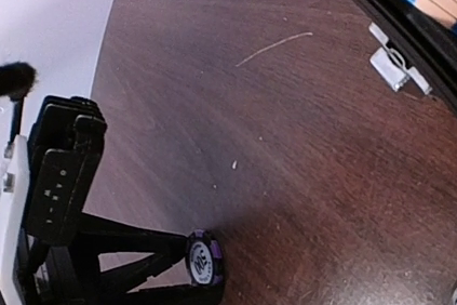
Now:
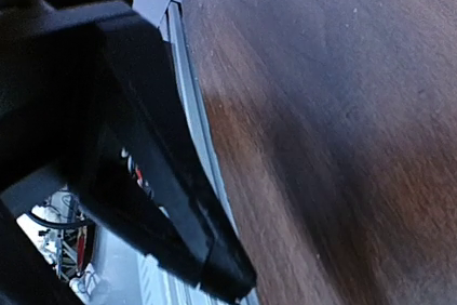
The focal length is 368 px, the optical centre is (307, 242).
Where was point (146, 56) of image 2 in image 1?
moved
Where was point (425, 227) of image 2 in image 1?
out of view
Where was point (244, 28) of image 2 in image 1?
out of view
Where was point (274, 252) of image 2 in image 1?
out of view
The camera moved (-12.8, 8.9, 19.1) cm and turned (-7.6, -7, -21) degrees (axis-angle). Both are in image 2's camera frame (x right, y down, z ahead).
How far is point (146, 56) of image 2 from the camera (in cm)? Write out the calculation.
Same point in image 1: it moved, so can't triangulate
Depth by eye ≈ 7.7 cm
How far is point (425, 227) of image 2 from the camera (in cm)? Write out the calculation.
Same point in image 1: out of view, so can't triangulate
Depth by eye ≈ 9.1 cm
